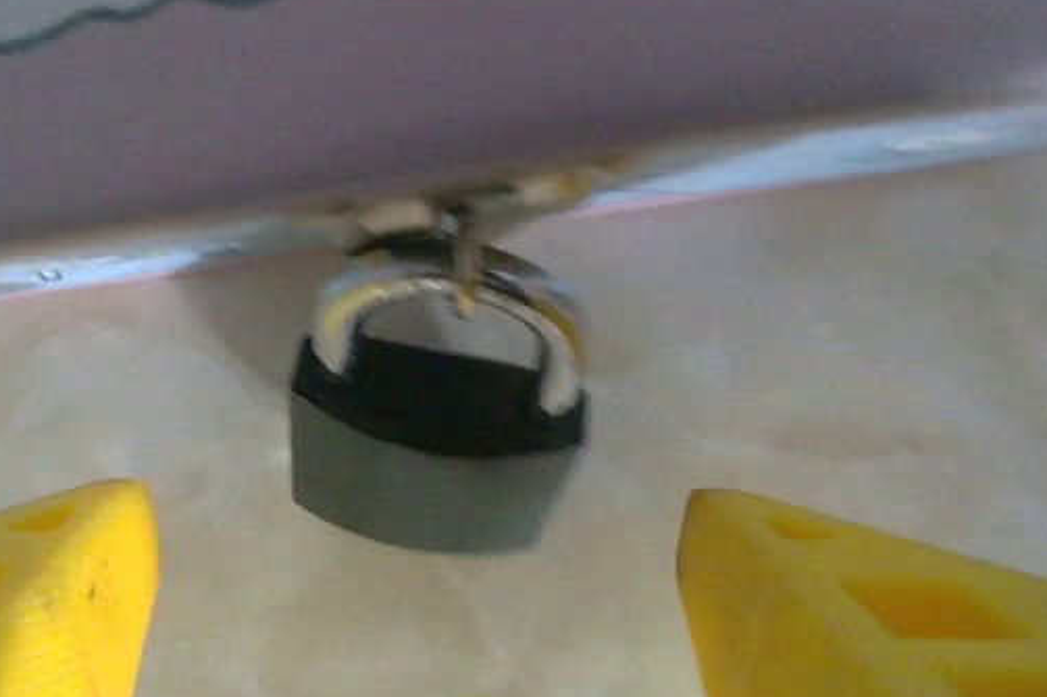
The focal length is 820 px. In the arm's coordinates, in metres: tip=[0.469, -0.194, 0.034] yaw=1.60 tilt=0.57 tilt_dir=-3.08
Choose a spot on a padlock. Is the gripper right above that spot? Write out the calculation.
Padlock: pixel (427, 450)
Where the gripper would land: (417, 528)
Error right in the image: about 0.001 m
Error up in the image: about 0.010 m
Image right, in the arm's axes = (cos(yaw), sin(yaw)) = (cos(1.60), sin(1.60)) = (-0.029, 1.000)
Image up, in the arm's axes = (-sin(yaw), cos(yaw)) = (-1.000, -0.029)
Move = error right * image right + error up * image up = 0.001 * (-0.029, 1.000) + 0.010 * (-1.000, -0.029) = (-0.010, 0.001) m
New position = tip + move = (0.469, -0.194) + (-0.010, 0.001) = (0.459, -0.193) m
Length of the move = sqrt((-0.010)^2 + 0.001^2) = 0.010 m
Lined up (within 0.02 m)? 0.010 < 0.02, so yes
